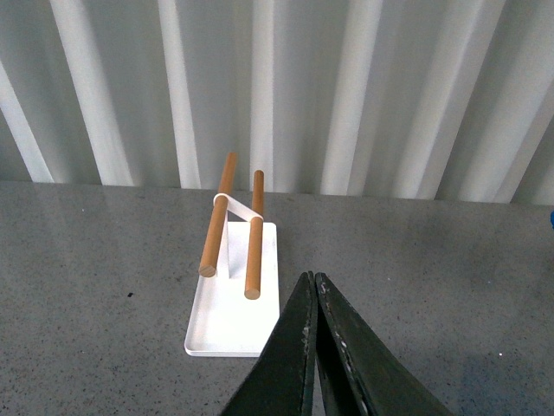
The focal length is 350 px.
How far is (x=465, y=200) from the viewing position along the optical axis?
71.6cm

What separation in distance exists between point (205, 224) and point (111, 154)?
0.778 ft

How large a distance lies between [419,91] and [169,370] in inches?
22.67

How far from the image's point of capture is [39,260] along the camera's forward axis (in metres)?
0.498

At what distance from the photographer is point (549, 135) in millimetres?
634

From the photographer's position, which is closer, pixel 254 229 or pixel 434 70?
pixel 254 229

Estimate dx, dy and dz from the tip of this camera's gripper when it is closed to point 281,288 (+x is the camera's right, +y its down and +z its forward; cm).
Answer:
(-0.2, 8.1, 37.0)

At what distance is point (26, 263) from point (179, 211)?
238mm

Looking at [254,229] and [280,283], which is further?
[280,283]

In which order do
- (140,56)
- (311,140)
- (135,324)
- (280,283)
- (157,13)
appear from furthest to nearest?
1. (311,140)
2. (140,56)
3. (157,13)
4. (280,283)
5. (135,324)

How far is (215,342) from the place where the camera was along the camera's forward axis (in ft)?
1.276

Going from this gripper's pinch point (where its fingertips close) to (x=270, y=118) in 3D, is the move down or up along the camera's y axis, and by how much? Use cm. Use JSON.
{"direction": "up", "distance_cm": 18.6}

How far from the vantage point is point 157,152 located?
0.683 metres

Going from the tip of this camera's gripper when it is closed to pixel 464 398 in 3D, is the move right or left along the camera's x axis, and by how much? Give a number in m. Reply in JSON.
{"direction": "right", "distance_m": 0.185}

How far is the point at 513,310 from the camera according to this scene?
1.510 ft

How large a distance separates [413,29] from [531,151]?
1.066 feet

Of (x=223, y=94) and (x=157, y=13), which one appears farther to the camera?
(x=223, y=94)

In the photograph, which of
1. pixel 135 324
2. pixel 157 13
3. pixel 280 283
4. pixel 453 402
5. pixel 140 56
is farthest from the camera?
pixel 140 56

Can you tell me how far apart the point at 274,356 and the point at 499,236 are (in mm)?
673

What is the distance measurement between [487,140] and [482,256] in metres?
0.227

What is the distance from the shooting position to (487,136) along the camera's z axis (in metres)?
0.635

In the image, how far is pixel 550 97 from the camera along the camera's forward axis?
0.566 m

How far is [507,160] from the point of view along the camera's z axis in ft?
2.085

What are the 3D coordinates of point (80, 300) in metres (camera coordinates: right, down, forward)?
(-0.251, 0.111, 0.438)

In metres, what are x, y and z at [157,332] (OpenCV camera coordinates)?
(-0.139, 0.139, 0.402)

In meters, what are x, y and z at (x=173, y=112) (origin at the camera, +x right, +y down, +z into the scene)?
(-0.180, -0.176, 0.602)

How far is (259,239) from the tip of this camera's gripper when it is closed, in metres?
0.280
